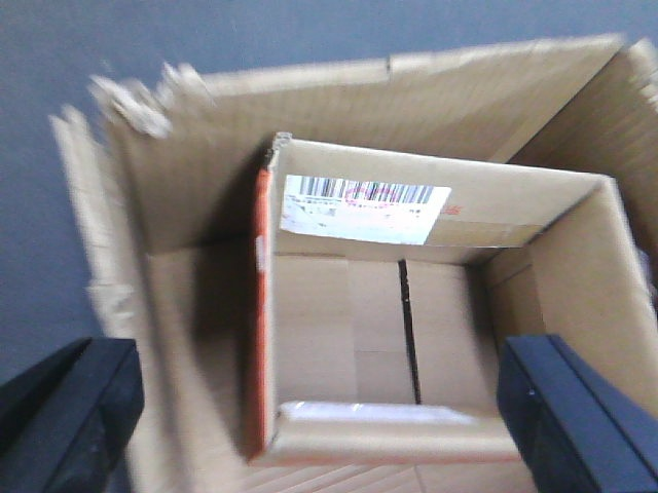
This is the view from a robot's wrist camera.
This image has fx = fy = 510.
[INFO] point (540,143) depth estimate (millimetres): 377
[INFO] point (562,202) depth (millimetres): 319
[INFO] point (242,53) farther than point (518,342) by (millimetres): 376
[INFO] distance from camera to point (536,295) (millimetres): 366
[INFO] measured depth of point (608,310) (millimetres): 286
[INFO] line length point (518,342) to point (608,310) (millimetres): 232
[INFO] estimated depth of point (170,16) (millimetres): 473
[INFO] point-to-point distance point (562,202)–point (170,16) (millimetres): 372
